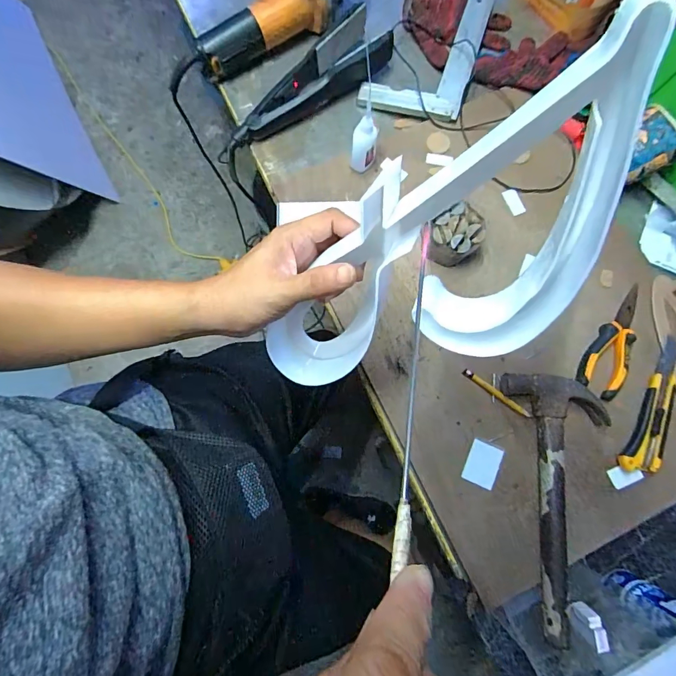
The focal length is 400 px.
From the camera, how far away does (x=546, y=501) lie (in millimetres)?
463

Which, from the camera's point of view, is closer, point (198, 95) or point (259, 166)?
point (259, 166)

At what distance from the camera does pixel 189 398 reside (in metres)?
0.460

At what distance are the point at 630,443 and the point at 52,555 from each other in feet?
1.896

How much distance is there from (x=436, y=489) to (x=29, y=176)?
128.7 cm

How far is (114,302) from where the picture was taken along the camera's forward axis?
12.86 inches

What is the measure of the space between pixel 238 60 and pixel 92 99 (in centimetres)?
112.4

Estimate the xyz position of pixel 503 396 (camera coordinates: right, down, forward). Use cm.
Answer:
(20.7, 7.3, 50.1)

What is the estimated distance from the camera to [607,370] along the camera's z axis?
0.501 metres

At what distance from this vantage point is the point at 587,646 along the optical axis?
467 millimetres

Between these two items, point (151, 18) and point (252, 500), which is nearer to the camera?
point (252, 500)

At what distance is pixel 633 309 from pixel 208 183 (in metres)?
1.283

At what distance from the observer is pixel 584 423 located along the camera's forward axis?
498 millimetres

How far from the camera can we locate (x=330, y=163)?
0.591 metres

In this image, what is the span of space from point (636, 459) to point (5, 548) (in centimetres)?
59.6

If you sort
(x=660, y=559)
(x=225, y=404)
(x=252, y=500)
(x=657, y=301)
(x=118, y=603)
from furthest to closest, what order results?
1. (x=660, y=559)
2. (x=657, y=301)
3. (x=225, y=404)
4. (x=252, y=500)
5. (x=118, y=603)

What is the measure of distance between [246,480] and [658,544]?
685 millimetres

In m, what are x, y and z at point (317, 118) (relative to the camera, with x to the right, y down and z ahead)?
(-0.031, -0.329, 0.603)

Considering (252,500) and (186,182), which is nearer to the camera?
(252,500)

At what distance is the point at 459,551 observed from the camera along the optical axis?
0.469m

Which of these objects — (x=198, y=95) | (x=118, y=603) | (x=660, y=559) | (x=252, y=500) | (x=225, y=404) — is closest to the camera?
(x=118, y=603)

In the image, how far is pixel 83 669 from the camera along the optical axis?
0.226 metres

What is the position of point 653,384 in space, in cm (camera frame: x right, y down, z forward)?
(39.3, 5.8, 49.9)
